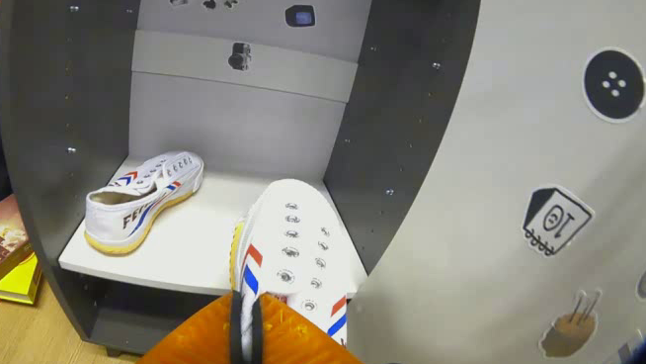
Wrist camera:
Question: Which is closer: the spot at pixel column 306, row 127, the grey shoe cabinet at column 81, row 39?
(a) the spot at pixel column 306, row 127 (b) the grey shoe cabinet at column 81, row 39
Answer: (b)

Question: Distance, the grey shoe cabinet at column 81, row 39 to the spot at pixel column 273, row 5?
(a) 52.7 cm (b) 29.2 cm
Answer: (b)

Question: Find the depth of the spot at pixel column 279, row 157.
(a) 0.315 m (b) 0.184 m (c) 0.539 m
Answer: (c)

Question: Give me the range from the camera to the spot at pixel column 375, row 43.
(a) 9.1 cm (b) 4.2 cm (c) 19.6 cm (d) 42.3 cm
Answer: (d)

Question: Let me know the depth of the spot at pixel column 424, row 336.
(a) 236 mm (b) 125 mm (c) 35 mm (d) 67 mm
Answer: (a)

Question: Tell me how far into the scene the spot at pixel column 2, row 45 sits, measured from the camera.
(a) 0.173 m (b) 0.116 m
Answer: (b)

